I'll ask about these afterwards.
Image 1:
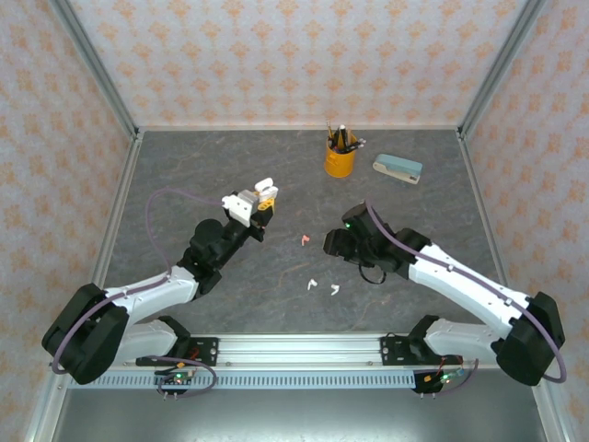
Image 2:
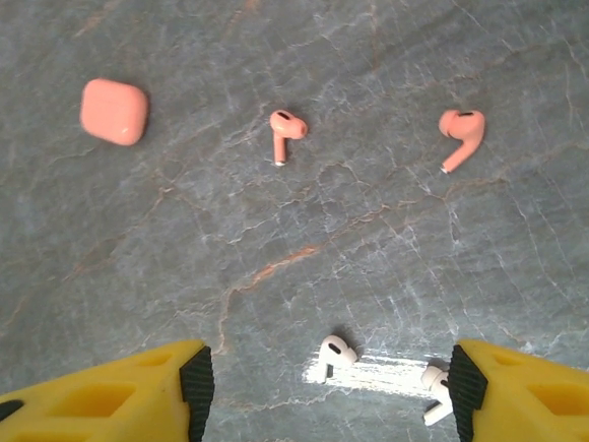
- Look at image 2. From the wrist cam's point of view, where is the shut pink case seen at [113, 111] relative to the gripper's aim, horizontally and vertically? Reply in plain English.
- That's 0.158 metres left and 0.010 metres up.
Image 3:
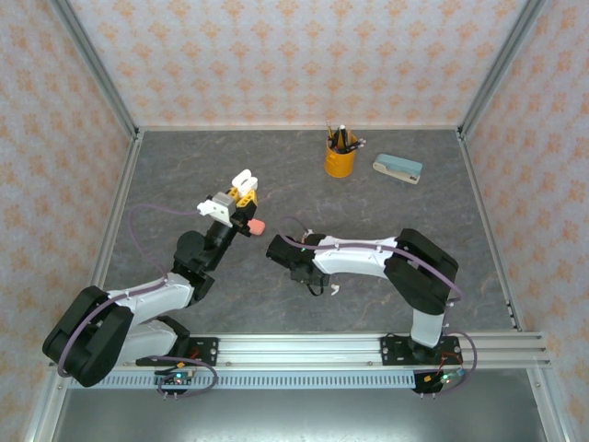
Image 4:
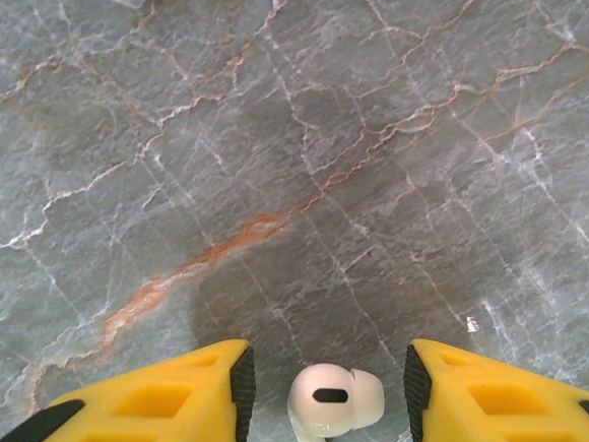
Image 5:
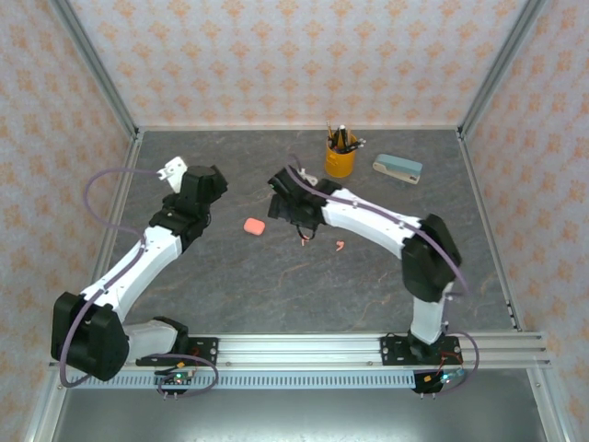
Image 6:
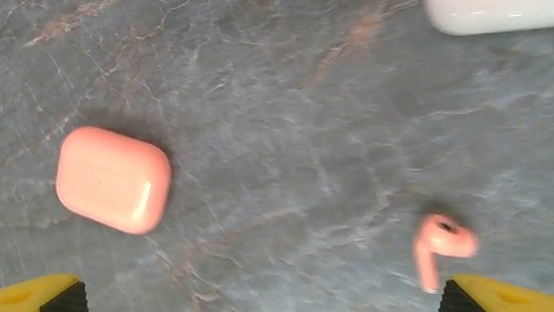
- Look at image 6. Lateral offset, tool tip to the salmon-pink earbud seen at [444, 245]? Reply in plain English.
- Just about 0.072 metres right.
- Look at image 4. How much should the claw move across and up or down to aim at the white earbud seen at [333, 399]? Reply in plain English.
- Roughly 0.001 metres right and 0.005 metres down.
